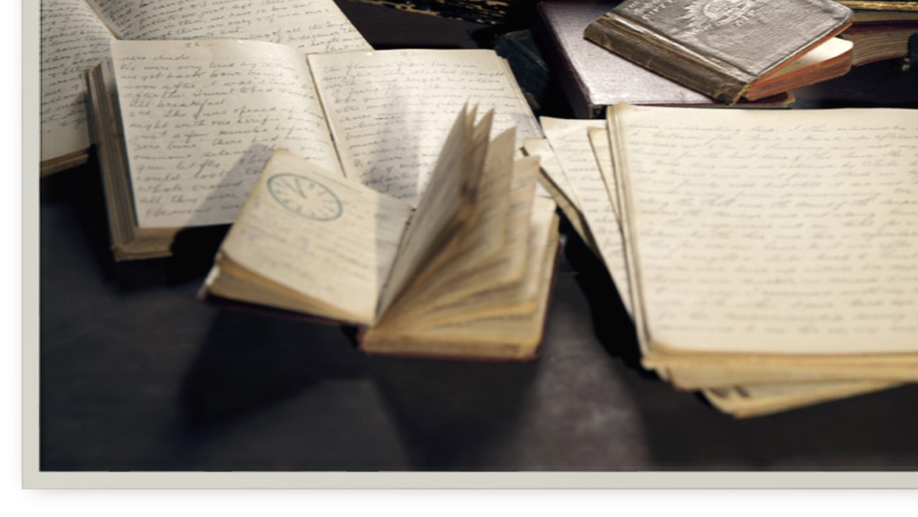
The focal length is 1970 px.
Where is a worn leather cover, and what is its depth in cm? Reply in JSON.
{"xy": [717, 26], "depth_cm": 99.4}
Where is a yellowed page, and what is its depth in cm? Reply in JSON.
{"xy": [826, 237], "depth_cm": 84.4}
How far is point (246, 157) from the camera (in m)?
0.894
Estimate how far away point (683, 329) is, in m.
0.791
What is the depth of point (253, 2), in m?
1.052
